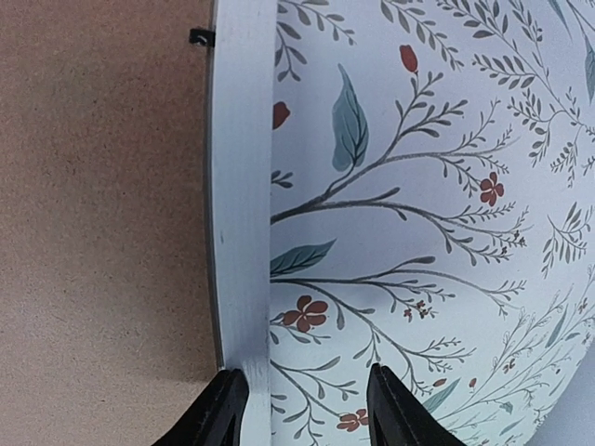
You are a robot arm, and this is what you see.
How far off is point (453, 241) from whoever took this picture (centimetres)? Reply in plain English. Relative to the camera, point (453, 241) sits at a depth of 11.7cm.
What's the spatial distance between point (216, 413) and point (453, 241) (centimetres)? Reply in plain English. The distance from point (216, 413) to point (453, 241) is 10.4cm.
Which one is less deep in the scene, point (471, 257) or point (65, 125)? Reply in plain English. Of point (65, 125) and point (471, 257), the one nearer the lens is point (65, 125).
